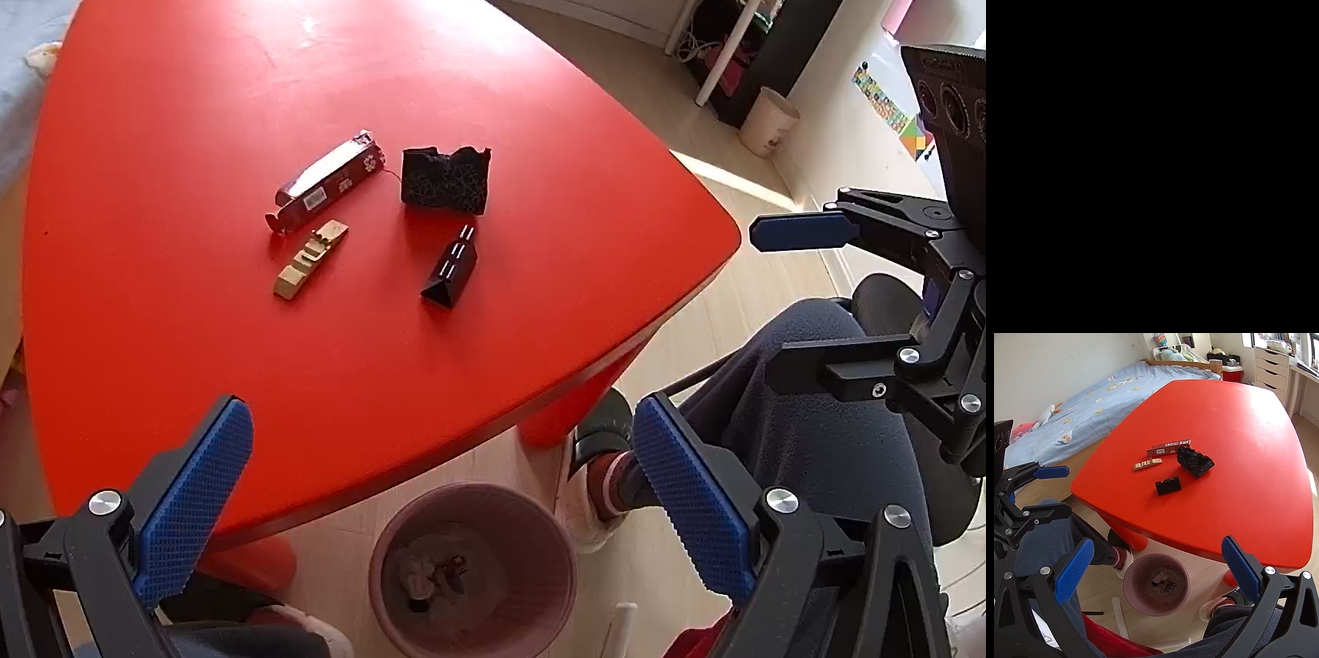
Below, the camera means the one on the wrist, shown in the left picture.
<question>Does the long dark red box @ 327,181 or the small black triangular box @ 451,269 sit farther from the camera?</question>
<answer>The long dark red box.</answer>
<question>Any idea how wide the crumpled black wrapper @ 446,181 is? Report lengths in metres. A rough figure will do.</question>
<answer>0.04 metres.</answer>
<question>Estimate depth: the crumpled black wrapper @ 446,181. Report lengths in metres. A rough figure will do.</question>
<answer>0.28 metres.</answer>
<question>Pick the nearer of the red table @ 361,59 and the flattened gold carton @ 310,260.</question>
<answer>The flattened gold carton.</answer>
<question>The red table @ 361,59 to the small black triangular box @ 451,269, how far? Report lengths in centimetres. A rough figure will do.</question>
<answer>27 centimetres.</answer>
